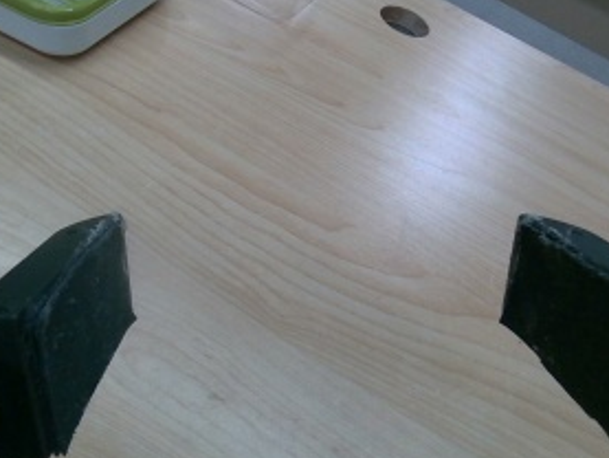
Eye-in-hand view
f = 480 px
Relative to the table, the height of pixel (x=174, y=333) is 0 millimeters.
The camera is 202 millimeters above the table.
